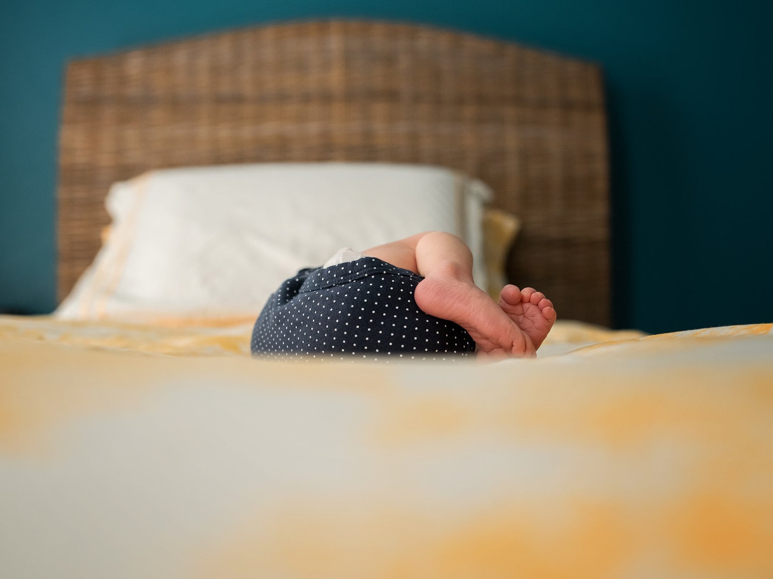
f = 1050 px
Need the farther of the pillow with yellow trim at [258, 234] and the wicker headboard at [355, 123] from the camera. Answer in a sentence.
Between the pillow with yellow trim at [258, 234] and the wicker headboard at [355, 123], the one lying at greater depth is the wicker headboard.
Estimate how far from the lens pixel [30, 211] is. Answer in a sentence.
In camera coordinates, pixel [30, 211] has a depth of 6.9 feet.
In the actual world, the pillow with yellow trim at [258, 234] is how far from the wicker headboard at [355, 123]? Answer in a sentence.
A straight line from the pillow with yellow trim at [258, 234] to the wicker headboard at [355, 123] would be 1.5 feet long.
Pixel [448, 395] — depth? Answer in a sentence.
Pixel [448, 395] sits 2.0 feet from the camera.
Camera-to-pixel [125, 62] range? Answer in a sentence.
Seen from the camera, pixel [125, 62] lies at a depth of 6.5 feet.
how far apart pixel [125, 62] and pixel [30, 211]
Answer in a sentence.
Pixel [125, 62] and pixel [30, 211] are 1.2 feet apart.
